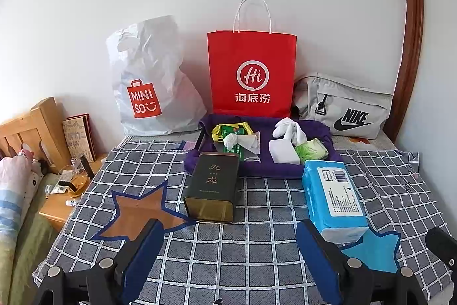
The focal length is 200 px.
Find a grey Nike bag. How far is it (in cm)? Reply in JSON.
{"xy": [345, 108], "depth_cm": 50.3}
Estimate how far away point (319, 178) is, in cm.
34.0
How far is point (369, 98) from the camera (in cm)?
49.1
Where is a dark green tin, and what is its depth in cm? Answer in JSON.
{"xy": [212, 187], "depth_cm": 32.1}
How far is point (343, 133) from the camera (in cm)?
55.0
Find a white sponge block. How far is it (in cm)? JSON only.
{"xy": [283, 152], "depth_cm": 43.7}
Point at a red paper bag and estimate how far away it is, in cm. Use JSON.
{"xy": [252, 71], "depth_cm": 48.4}
